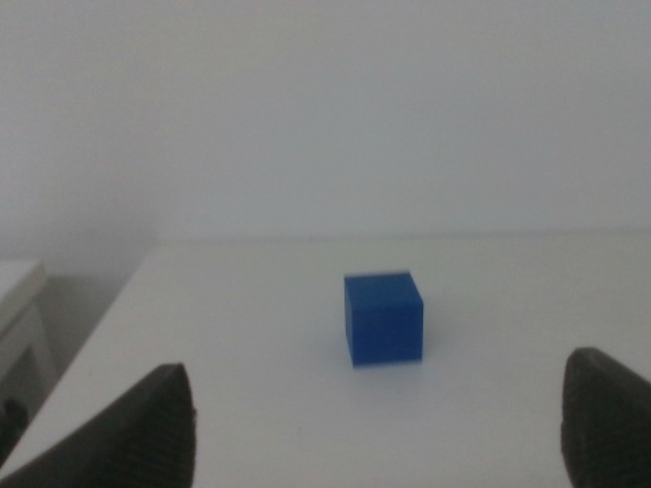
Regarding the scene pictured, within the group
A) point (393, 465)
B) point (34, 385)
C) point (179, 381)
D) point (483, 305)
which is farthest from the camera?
point (34, 385)

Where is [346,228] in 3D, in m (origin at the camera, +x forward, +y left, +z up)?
(0.661, -0.023, 0.017)

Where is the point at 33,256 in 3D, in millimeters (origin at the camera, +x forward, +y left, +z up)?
(691, 316, -14)

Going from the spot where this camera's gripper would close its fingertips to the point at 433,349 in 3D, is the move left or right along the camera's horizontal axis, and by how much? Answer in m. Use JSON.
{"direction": "right", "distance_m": 0.073}

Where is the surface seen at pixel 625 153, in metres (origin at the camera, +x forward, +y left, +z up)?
(0.614, -0.307, 0.092)

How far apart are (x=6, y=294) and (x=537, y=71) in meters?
0.54

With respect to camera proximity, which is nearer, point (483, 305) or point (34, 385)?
point (483, 305)

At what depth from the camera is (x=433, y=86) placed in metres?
0.59

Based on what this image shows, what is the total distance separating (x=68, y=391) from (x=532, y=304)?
0.38 metres

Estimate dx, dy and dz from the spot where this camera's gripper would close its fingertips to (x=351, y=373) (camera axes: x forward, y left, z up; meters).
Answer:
(0.334, -0.008, -0.064)

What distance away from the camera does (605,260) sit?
59.2 cm

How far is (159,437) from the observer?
0.10 metres

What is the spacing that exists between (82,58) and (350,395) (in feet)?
1.35

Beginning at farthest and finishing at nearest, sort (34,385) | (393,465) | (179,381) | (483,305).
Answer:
(34,385), (483,305), (393,465), (179,381)

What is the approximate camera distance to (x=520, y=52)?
22.70 inches

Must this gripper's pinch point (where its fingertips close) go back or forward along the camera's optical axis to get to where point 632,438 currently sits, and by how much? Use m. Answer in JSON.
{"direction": "back", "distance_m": 0.029}

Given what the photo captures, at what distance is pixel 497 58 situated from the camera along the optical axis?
581 mm

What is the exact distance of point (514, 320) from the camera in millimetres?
504

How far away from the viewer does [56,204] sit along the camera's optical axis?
664 millimetres

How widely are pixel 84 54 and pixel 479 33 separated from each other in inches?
14.64

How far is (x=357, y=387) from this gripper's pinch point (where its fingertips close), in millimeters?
326

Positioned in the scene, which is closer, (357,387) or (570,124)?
(357,387)

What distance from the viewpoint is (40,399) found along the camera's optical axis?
659 mm

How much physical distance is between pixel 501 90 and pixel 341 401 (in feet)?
1.15

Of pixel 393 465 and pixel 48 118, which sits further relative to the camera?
pixel 48 118

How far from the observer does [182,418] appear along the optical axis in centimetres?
11.3

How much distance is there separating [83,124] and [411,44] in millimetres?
331
